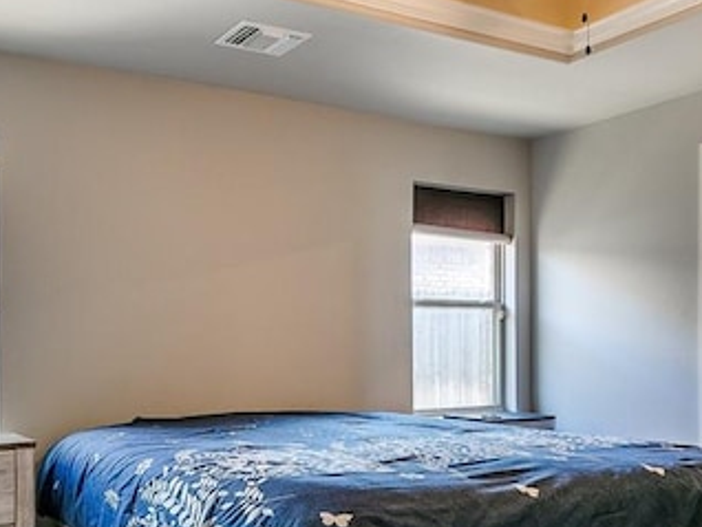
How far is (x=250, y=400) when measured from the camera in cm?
416

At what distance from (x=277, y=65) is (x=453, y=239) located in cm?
190

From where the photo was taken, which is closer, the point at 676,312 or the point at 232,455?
the point at 232,455

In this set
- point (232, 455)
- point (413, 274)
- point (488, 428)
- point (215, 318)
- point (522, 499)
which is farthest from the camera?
point (413, 274)

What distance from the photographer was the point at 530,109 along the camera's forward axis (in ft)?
16.0

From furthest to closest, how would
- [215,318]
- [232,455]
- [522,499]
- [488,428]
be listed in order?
1. [215,318]
2. [488,428]
3. [232,455]
4. [522,499]

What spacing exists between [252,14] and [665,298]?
291cm

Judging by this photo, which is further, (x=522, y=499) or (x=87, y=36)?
(x=87, y=36)

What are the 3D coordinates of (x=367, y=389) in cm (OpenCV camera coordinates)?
(9, 77, 464)

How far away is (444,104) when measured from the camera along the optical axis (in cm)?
472

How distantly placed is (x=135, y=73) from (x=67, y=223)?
88cm

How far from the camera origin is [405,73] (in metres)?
4.16

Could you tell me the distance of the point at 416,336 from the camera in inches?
197

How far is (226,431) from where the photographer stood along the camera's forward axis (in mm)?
3237

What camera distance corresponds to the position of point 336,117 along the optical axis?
15.5 ft

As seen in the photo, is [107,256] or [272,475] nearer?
[272,475]

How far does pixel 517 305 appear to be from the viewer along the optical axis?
18.0 ft

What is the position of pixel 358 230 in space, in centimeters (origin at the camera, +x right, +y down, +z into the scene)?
(3, -19, 471)

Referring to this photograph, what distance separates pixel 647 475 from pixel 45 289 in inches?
106

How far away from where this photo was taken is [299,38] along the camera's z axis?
3.63 metres

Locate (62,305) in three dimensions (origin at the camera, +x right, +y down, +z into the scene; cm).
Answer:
(-140, 20, 362)

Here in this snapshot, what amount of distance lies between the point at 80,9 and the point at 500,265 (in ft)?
10.9

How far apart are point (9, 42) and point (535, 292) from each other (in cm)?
366
